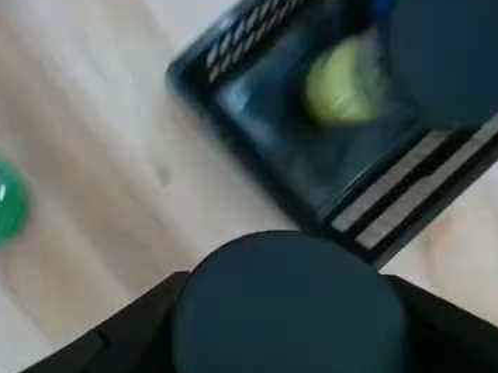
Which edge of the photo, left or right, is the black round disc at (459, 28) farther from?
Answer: left
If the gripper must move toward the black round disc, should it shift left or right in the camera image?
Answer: right
